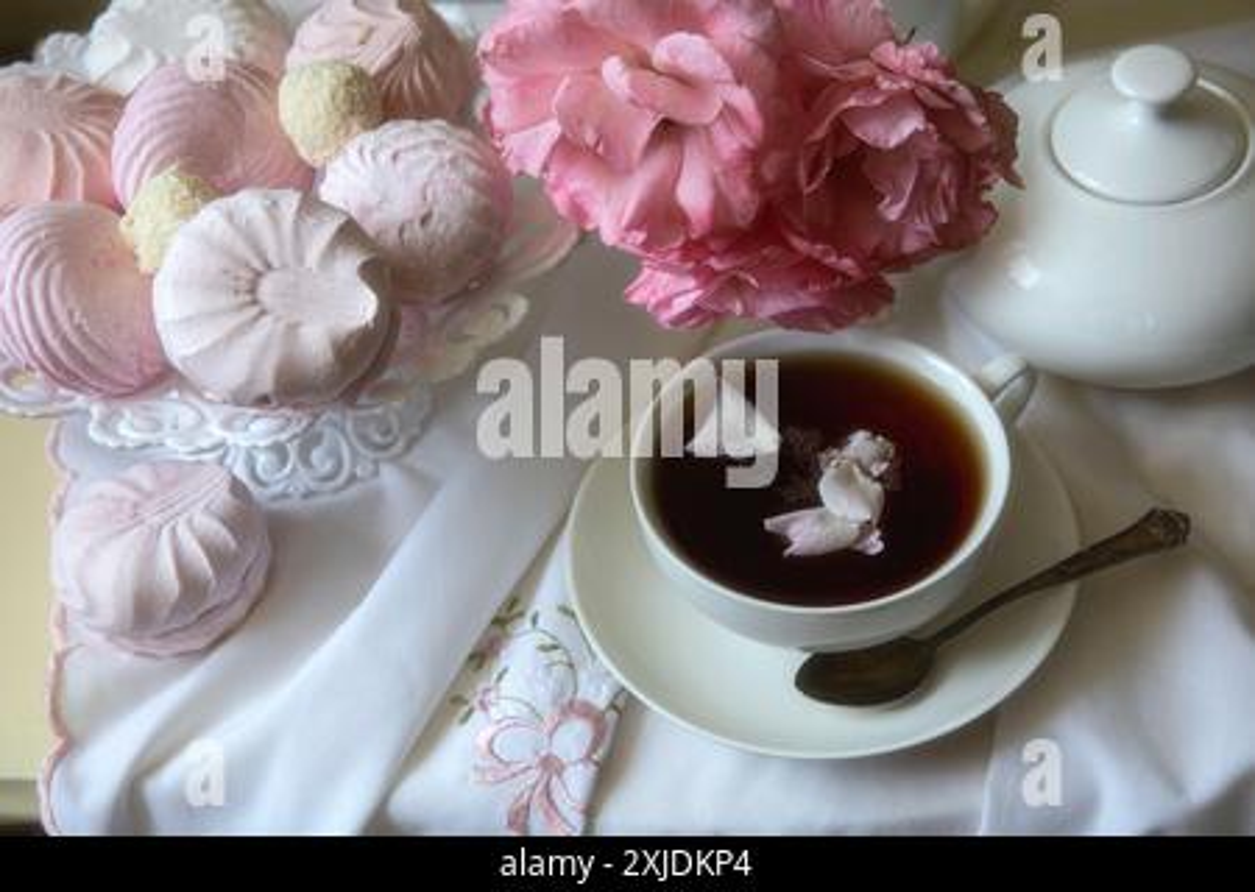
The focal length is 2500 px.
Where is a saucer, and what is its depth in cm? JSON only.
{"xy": [762, 675], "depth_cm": 73.6}
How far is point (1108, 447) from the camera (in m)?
0.78
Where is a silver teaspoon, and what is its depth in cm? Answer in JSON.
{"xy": [921, 653], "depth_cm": 72.7}
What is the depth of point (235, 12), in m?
0.82
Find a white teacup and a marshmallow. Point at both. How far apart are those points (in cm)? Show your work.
White teacup: at (896, 606), depth ≈ 69.7 cm
Marshmallow: at (274, 302), depth ≈ 71.1 cm
Gap in the image plane ≈ 19.5 cm
Depth gap = 71.1 - 69.7 = 1.4 cm
Total distance = √(gap in the image plane² + depth gap²) = √(19.5² + 1.4²) = 19.6 cm
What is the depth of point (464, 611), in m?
0.76
